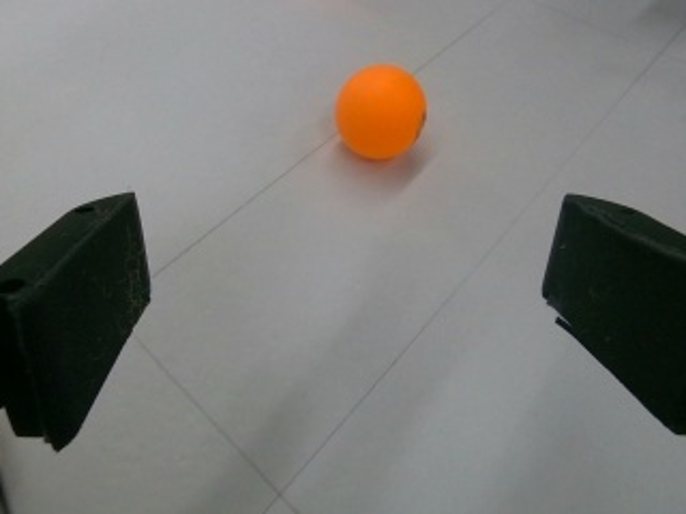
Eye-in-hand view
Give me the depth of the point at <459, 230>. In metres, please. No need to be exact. Around 0.20 m.
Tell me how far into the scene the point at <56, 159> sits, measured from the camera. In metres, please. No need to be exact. Around 0.21 m.
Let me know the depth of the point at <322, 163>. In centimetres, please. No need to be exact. Around 22 cm.
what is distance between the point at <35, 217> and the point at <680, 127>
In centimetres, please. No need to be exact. Around 31 cm.
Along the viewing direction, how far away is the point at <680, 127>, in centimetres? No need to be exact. Around 24 cm.
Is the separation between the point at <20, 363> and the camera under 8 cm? Yes.
